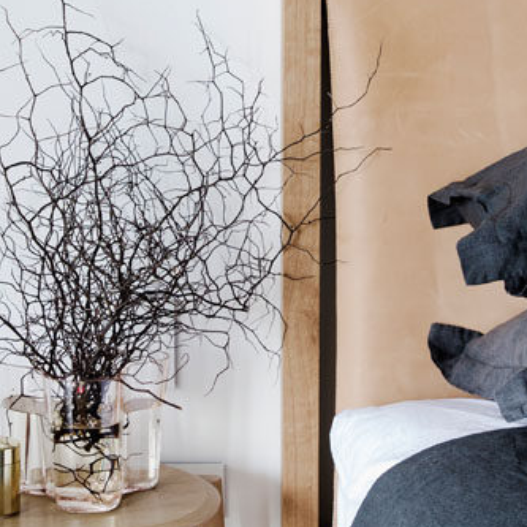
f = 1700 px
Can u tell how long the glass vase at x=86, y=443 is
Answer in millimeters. 163 millimeters
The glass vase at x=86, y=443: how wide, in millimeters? 88 millimeters
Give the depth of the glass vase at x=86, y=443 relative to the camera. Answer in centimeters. 207.4 centimeters
